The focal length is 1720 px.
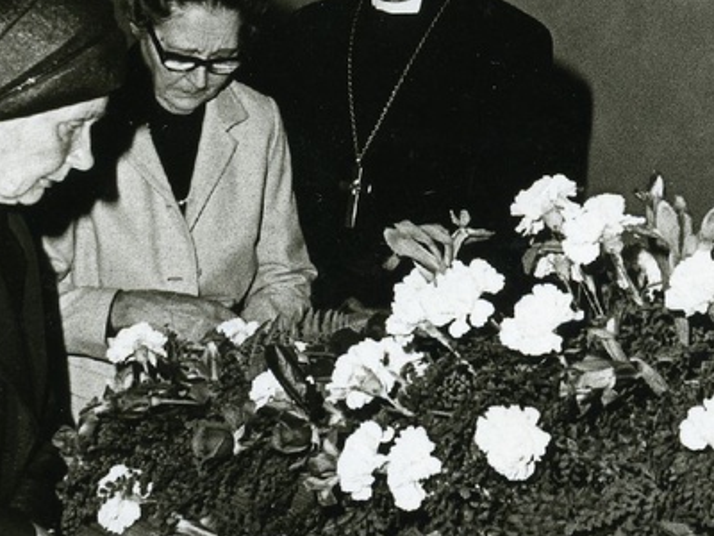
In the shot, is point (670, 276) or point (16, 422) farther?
point (16, 422)

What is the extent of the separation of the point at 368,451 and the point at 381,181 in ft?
7.34

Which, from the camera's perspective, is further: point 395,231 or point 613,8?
point 613,8

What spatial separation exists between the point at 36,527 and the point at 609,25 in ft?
9.59

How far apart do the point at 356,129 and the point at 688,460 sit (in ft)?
8.65

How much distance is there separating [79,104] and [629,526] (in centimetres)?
93

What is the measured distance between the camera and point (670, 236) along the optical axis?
2.02 m

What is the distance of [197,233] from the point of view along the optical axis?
350 cm

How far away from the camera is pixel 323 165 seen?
4.31 metres

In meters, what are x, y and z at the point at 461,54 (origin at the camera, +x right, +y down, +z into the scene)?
(0.26, -0.53, 4.28)

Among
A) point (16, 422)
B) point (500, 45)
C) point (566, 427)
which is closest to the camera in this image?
point (566, 427)

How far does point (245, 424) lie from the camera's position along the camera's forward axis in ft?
7.82

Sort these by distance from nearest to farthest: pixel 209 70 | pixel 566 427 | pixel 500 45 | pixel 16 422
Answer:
pixel 566 427 → pixel 16 422 → pixel 209 70 → pixel 500 45

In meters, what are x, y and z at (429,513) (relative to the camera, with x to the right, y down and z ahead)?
(0.09, 0.29, 2.05)

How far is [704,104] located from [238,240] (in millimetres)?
1528

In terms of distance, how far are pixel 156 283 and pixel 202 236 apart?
139mm

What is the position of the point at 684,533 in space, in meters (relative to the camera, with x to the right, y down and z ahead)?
(0.34, 0.28, 1.78)

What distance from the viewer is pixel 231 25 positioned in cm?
320

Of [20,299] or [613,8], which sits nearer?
[20,299]

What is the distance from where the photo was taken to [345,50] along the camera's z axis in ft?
14.4

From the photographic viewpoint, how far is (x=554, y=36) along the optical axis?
16.6 ft

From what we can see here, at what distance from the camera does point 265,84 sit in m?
4.49

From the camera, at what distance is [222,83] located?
3.34 meters
